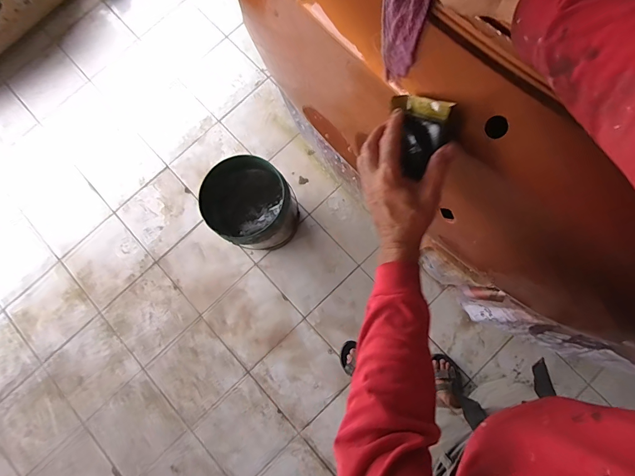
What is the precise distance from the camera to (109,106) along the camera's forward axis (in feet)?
5.79

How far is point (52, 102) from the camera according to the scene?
1816mm

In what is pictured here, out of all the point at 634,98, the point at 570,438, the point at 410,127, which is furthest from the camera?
the point at 410,127

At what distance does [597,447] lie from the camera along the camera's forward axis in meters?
0.28

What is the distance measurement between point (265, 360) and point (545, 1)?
1.36 meters

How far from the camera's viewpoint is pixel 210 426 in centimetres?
139.4

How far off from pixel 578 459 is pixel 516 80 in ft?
1.25

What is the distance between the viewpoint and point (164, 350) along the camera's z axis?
148.4 cm

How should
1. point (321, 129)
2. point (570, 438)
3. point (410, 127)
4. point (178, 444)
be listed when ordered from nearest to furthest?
point (570, 438), point (410, 127), point (321, 129), point (178, 444)

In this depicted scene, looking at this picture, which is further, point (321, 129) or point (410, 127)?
point (321, 129)

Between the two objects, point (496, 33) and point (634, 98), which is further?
point (496, 33)

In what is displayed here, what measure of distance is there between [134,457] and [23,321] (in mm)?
739

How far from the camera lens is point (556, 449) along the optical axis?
303 millimetres

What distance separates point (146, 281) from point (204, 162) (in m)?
0.55

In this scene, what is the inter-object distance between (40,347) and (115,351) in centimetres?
32.7

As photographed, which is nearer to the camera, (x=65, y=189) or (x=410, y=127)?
(x=410, y=127)

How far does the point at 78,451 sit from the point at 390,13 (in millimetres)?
1770

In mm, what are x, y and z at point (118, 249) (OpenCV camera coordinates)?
(-815, 53, 1608)

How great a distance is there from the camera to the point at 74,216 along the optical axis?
1.68m

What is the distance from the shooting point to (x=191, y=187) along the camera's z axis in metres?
1.62

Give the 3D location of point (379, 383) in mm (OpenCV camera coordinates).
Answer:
(69, 157, 385)

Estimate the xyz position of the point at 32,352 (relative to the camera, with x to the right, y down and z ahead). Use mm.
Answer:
(-1130, 464, 1574)

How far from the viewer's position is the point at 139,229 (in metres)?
1.61
